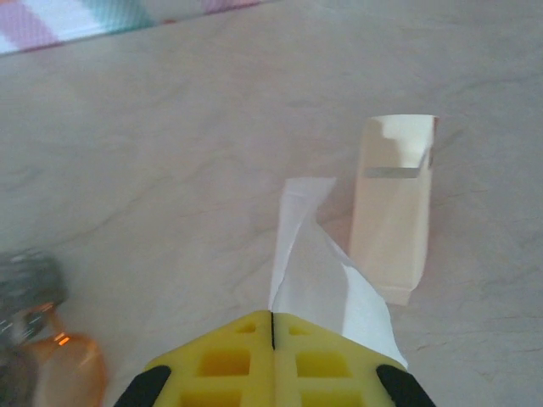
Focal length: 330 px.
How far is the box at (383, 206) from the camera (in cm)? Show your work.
Physical size ≈ 7.1 cm
Edge pixels: (354, 204), (428, 211)
Size in pixels = √((428 - 354)² + (211 - 204)²) = 74 px
Distance = focal length · physical size / size in pixels = 330 · 7.1 / 74 = 31.7 cm
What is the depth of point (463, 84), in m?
0.370
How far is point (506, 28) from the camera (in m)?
0.382
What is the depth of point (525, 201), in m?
0.314
